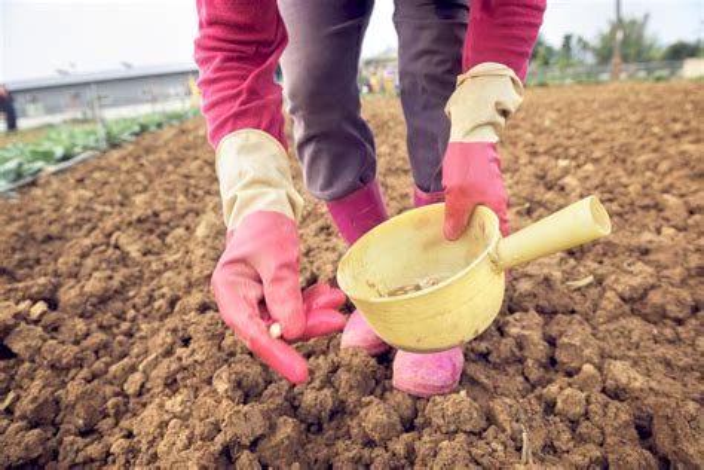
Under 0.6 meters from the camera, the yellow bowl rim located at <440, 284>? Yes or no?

no

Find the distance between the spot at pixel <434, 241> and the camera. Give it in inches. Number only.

42.3

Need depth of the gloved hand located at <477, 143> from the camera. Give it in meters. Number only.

1.008

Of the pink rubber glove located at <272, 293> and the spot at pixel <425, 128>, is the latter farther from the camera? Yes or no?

yes

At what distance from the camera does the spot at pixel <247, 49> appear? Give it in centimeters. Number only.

101.8

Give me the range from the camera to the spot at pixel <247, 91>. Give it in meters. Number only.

1.023

